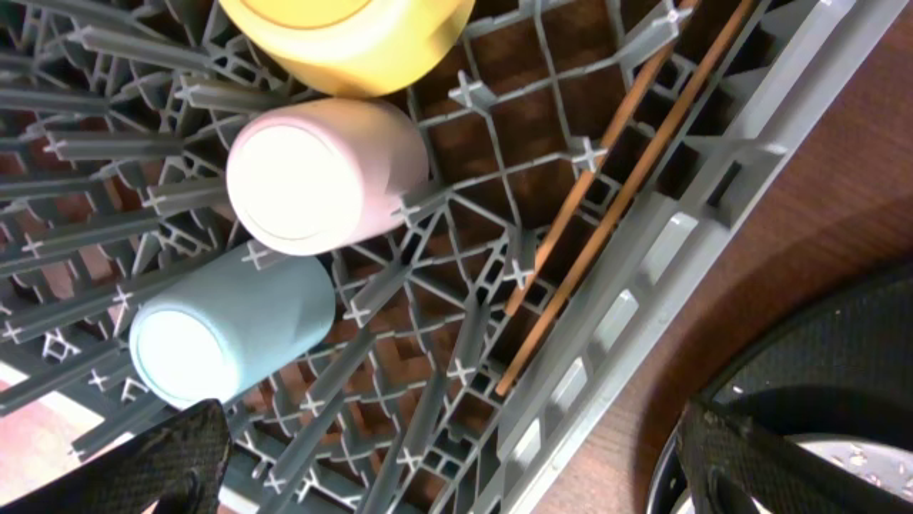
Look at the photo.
> For alignment with the wooden chopstick at (708,63), is a left correction of the hand required?
no
> wrist camera: gripper needs up or down to point at the wooden chopstick at (708,63)?
up
> How far must the end effector move forward until its tips are level with the wooden chopstick at (708,63)? (Unit: centimeters) Round it. Number only.
13
